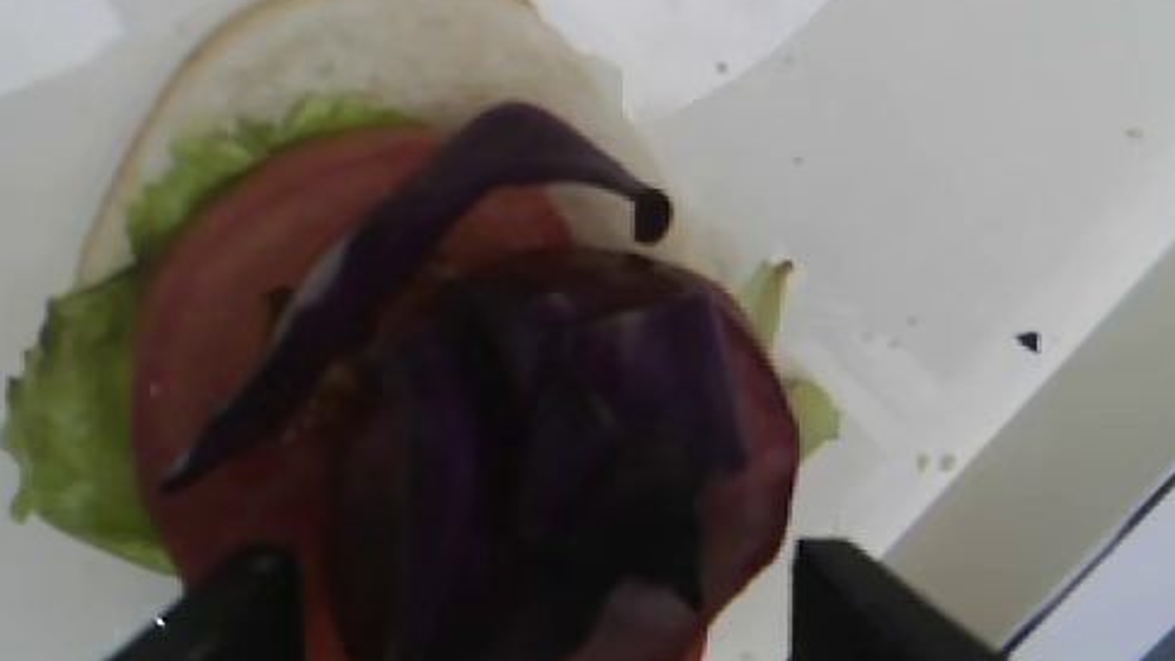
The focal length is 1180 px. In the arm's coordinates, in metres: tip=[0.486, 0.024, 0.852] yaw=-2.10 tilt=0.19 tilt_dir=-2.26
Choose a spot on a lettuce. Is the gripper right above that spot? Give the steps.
Lettuce: pixel (66, 439)
Going straight down, the gripper lands at: (467, 379)
Gap right in the picture ≈ -0.052 m
Gap up in the picture ≈ 0.006 m, ignoring height (the point only appears below the landing spot because of the viewpoint)
Picture right, in the arm's axes = (cos(yaw), sin(yaw)) = (cos(-2.10), sin(-2.10)) = (-0.505, -0.863)
Picture up, in the arm's axes = (-sin(yaw), cos(yaw)) = (0.863, -0.505)
Move = gap right × picture right + gap up × picture up = -0.052 × (-0.505, -0.863) + 0.006 × (0.863, -0.505) = (0.031, 0.042) m
Target = tip + move = (0.486, 0.024) + (0.031, 0.042) = (0.517, 0.066) m
Length of the move = √(0.031² + 0.042²) = 0.052 m
Lined up (within 0.02 m)? 0.052 ≥ 0.02, so no
